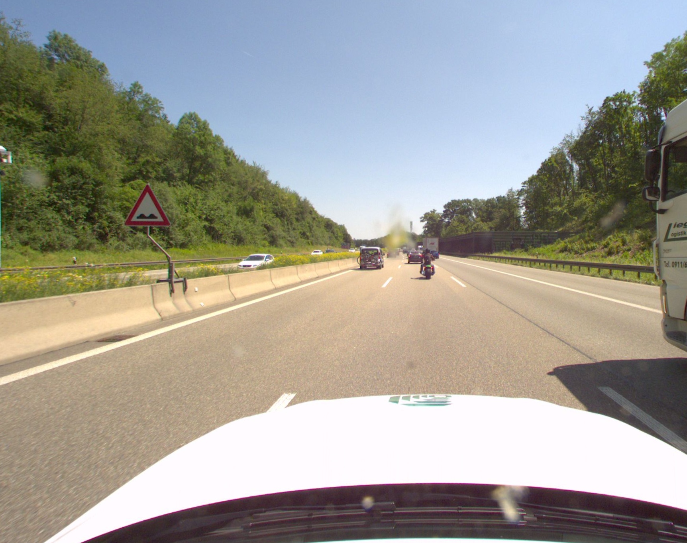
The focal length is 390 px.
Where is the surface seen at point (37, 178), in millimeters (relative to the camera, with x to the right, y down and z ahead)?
(-26702, -8481, 40152)

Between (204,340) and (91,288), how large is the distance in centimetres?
251

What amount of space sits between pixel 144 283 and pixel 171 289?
0.57 m

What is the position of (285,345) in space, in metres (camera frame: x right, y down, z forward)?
(-0.85, 1.18, 6.68)

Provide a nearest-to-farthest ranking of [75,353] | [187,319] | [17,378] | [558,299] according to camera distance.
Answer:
[17,378] < [75,353] < [187,319] < [558,299]

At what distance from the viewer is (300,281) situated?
19828 millimetres

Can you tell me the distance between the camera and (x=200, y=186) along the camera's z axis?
73576 millimetres

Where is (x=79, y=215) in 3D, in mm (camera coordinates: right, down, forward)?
(-25481, -5675, 43896)

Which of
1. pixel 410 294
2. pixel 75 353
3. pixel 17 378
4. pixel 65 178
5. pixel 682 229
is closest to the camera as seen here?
pixel 682 229

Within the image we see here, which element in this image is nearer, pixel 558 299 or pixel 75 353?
pixel 75 353

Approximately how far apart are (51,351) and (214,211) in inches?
2492

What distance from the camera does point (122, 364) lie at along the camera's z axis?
6.15 m

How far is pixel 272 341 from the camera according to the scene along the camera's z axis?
23.1 ft

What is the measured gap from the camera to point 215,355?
6.42 m

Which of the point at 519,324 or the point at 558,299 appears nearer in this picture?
the point at 519,324

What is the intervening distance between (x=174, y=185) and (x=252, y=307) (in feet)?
211

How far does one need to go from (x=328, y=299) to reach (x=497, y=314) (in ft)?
18.9

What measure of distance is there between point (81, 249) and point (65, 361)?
137ft

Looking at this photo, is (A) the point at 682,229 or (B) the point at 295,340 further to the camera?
(B) the point at 295,340

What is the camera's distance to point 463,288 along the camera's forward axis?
14841 mm

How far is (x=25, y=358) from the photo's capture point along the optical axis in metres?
6.71

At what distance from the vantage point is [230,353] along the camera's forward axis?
6470mm

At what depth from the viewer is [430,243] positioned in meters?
75.0
